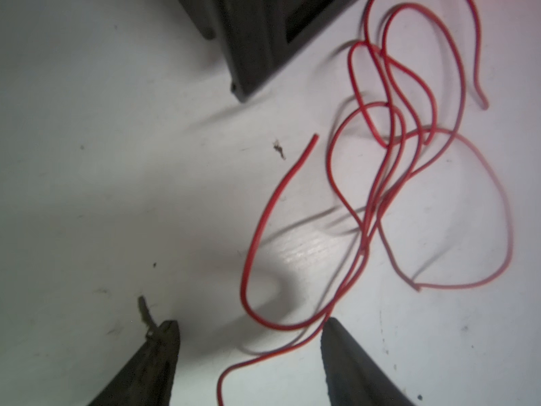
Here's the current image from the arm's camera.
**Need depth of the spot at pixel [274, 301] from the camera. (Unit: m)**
0.107 m

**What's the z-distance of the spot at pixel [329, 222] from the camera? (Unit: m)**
0.110 m

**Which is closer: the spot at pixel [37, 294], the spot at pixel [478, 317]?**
the spot at pixel [37, 294]

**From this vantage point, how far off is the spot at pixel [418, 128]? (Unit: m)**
0.118 m

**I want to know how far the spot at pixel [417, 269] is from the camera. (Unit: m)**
0.132 m

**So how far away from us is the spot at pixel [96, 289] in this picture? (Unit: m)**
0.083 m

